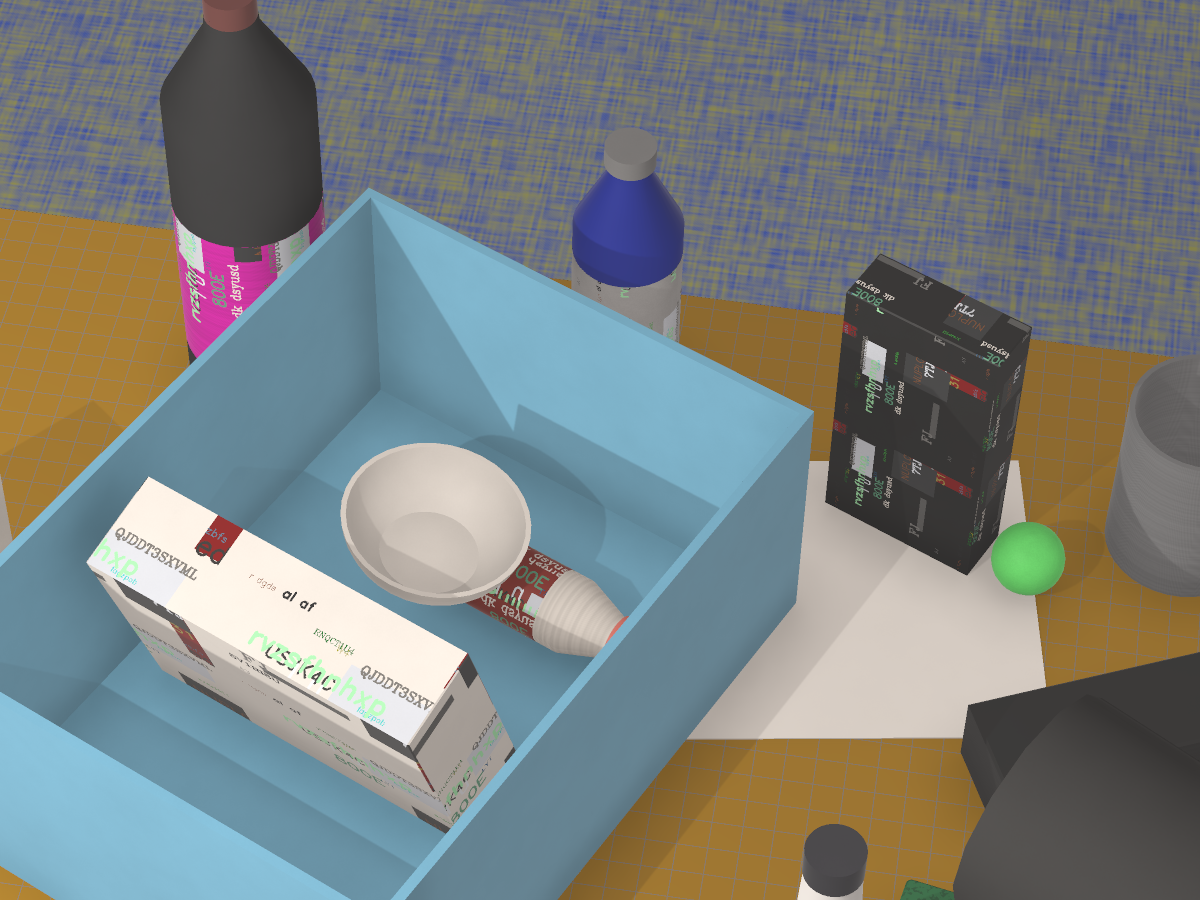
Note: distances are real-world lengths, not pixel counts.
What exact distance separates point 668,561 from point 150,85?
1.510m

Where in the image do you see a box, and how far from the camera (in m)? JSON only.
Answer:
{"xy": [303, 655], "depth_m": 1.793}

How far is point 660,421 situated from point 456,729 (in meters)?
0.248

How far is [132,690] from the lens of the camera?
1962mm

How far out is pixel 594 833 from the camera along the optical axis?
1.883 meters

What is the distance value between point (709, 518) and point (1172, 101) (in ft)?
5.049

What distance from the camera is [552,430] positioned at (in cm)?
203.2

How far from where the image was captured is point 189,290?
6.665 feet

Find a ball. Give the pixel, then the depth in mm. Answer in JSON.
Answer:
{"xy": [1028, 558], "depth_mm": 1988}

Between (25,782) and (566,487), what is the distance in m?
0.414

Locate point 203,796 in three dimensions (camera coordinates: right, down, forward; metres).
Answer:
(-0.219, 0.192, 1.916)

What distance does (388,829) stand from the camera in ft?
6.245

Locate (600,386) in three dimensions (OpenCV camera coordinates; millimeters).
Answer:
(0, -36, 1974)

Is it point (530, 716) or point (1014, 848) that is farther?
point (530, 716)

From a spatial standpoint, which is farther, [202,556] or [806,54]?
[806,54]

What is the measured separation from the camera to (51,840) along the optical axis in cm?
182.5

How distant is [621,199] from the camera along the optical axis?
1.975 meters

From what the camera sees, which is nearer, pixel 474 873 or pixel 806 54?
pixel 474 873

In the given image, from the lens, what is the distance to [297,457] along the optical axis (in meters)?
2.053
